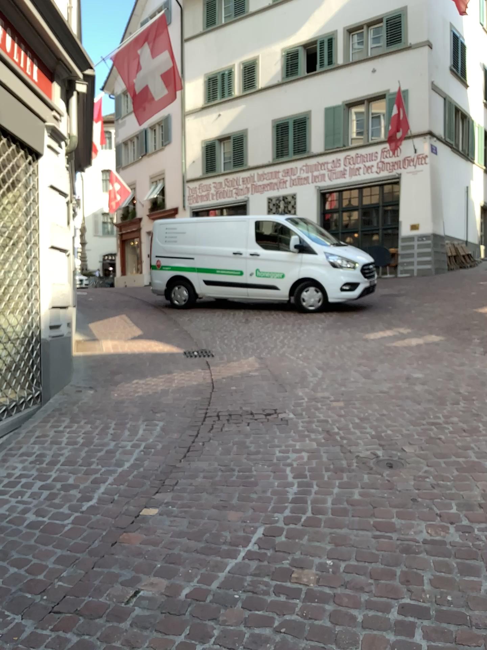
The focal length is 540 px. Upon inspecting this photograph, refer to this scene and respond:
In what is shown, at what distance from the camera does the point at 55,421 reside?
4.20 m

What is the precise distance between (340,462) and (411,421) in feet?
3.00

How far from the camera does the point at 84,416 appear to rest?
14.2ft

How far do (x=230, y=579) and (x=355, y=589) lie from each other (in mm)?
503

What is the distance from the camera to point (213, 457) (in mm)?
3525

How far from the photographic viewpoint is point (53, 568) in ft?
7.93

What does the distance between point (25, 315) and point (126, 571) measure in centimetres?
278

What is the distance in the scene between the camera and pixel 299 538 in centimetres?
251

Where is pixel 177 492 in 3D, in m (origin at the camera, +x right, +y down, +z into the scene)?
(-0.37, 0.95, 3.05)

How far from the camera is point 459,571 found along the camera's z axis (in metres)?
2.18

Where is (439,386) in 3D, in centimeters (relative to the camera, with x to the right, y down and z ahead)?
(172, 55, 481)

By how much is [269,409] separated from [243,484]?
1429mm

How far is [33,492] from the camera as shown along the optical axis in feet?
10.2

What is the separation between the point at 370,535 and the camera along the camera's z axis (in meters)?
2.48

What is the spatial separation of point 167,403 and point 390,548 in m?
2.68

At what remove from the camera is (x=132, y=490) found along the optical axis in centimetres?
311

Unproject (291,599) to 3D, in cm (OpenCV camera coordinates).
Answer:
(18, 106, 209)
